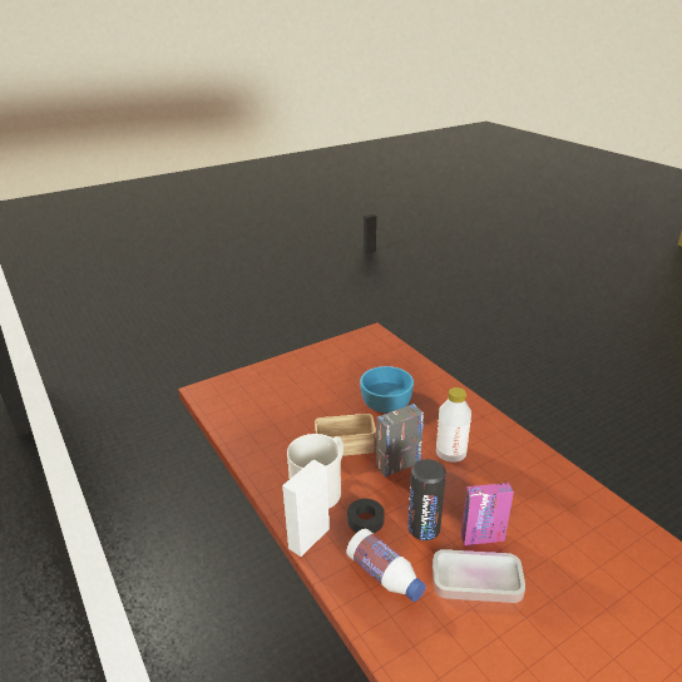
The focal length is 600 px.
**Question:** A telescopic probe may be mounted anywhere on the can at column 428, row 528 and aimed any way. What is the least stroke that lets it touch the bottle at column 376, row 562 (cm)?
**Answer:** approximately 6.0cm

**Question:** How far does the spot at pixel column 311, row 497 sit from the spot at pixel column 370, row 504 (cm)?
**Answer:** approximately 14.2cm

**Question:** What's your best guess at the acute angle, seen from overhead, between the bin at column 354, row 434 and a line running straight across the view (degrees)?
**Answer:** approximately 6 deg

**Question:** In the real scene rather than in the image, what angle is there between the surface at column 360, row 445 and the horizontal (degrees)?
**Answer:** approximately 90 deg

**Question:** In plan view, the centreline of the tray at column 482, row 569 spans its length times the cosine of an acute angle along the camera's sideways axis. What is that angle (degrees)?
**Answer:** approximately 5 deg

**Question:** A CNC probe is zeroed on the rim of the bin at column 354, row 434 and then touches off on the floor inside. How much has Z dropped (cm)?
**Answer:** approximately 4.6cm

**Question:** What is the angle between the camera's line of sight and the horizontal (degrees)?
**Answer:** approximately 31 deg

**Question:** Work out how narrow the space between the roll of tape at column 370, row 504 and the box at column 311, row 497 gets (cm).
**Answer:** approximately 3.2cm

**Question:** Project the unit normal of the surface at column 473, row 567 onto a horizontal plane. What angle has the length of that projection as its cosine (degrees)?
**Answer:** approximately 89 deg

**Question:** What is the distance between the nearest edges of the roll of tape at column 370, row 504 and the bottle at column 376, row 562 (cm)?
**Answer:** approximately 2.1cm

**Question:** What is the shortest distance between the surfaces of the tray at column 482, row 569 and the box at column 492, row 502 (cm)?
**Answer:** approximately 2.6cm

